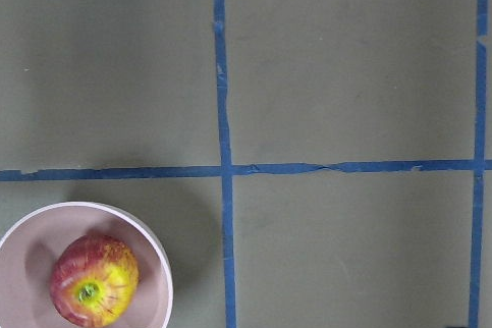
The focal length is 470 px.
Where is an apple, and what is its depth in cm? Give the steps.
Pixel: (93, 282)
Endpoints: (72, 322), (114, 238)
Apparent size = sqrt((114 - 72)^2 + (322 - 238)^2) = 94 px
Physical size: about 7.6 cm
Distance from the camera = focal length * physical size / apparent size = 470 * 7.6 / 94 = 38.0 cm
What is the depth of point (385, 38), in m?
0.422
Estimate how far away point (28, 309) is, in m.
0.413
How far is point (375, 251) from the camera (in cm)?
44.6
